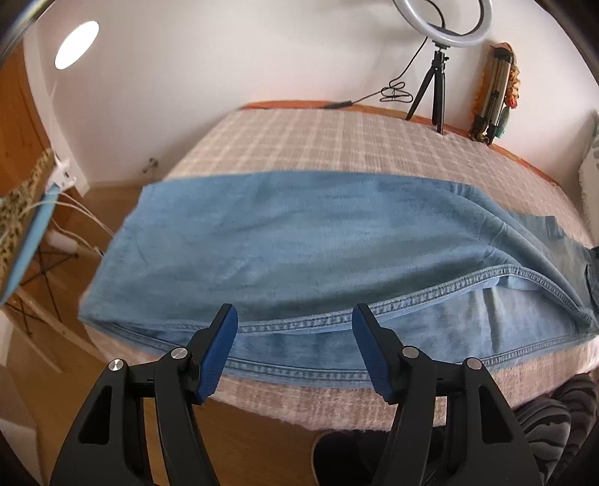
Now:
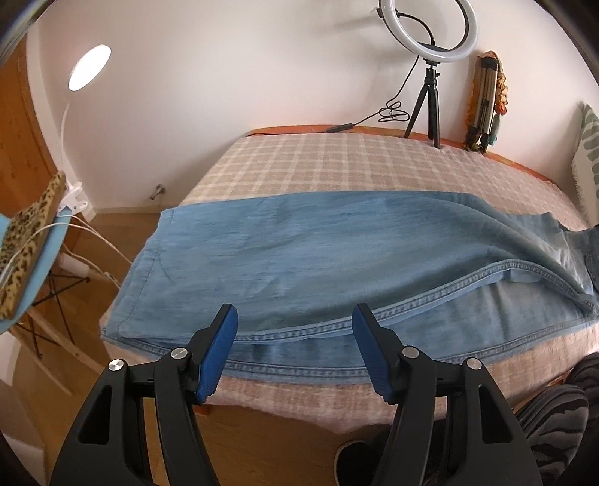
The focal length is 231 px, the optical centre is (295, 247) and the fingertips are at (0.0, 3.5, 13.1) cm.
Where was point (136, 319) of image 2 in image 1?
[109, 302]
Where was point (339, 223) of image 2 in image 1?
[324, 206]
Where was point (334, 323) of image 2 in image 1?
[304, 320]
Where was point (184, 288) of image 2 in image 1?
[156, 269]
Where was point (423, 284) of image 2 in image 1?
[410, 282]
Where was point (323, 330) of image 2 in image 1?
[291, 326]
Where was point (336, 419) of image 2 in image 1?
[299, 422]
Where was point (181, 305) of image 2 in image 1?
[152, 288]
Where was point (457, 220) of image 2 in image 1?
[455, 212]
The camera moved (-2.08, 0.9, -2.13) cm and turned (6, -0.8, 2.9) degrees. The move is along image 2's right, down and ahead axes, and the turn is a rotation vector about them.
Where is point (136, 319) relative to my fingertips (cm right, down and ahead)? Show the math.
Match in image 1: (109, 302)
Lens distortion: too large to triangulate
Estimated depth ≈ 21.3 cm
Right of the camera ≈ -18.5 cm
Down from the camera ≈ 8.4 cm
From the fingertips = (right, down, depth) - fingertips = (-18.5, 8.4, 21.3) - (0.0, 3.5, 13.1) = (-18.5, 4.9, 8.2) cm
Between the fingers? no
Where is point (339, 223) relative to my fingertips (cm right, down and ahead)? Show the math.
Match in image 1: (324, 206)
Lens distortion: small
Without the rotation = (324, 206) rotated by (-6, 0.8, -2.9) degrees = (325, 229)
Disparity in x = 325 - 339 = -14 px
Pixels from centre = 325 - 295 = 30 px
Depth = (focal length · move right - pixels from centre · move ahead) / disparity = (231 · (-2.08) - 30 · (-2.13)) / (-14) = (-480.48 - (-63.9)) / (-14) = -416.58 / (-14) = 29.8 cm
Right of the camera ≈ 5.8 cm
Down from the camera ≈ -3.2 cm
From the fingertips = (right, down, depth) - fingertips = (5.8, -3.2, 29.8) - (0.0, 3.5, 13.1) = (5.8, -6.7, 16.7) cm
Between the fingers? no
